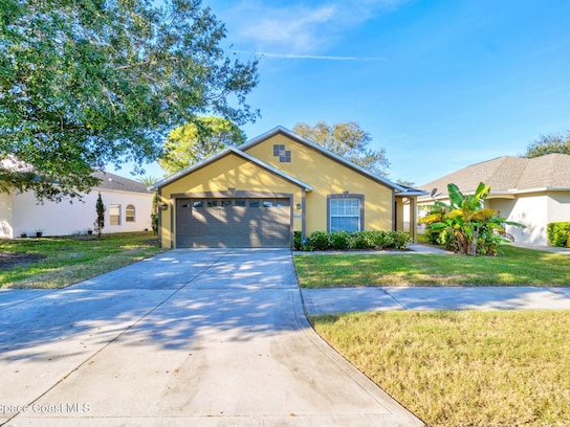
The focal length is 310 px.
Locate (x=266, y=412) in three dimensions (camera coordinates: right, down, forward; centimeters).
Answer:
(-16, 174, 270)

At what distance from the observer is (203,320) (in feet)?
16.5

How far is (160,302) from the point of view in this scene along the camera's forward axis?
6.00 meters

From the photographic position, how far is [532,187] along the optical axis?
15.6 meters

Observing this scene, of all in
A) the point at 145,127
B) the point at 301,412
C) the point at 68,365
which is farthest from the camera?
the point at 145,127

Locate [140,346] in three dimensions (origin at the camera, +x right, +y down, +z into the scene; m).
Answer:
(-1.86, 1.73, 4.05)

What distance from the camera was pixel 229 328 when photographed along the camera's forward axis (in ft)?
15.4

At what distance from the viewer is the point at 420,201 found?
80.0 ft

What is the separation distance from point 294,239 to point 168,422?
11.3 m

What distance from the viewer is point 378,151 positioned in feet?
120

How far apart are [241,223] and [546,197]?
50.5 feet

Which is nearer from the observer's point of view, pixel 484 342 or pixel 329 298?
pixel 484 342

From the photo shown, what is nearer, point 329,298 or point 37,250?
point 329,298

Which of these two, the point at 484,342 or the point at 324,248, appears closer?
the point at 484,342

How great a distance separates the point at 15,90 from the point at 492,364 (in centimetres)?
1084

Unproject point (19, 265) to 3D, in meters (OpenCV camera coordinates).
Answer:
(-8.25, 1.61, 9.80)

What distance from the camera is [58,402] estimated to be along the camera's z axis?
2878 millimetres

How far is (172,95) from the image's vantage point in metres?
10.4

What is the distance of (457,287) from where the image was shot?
7.00 meters

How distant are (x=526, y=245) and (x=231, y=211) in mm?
15308

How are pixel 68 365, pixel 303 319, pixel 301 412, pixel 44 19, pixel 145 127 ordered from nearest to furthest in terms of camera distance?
pixel 301 412 < pixel 68 365 < pixel 303 319 < pixel 44 19 < pixel 145 127

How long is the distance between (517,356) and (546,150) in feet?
126

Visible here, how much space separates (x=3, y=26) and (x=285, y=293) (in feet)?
24.6
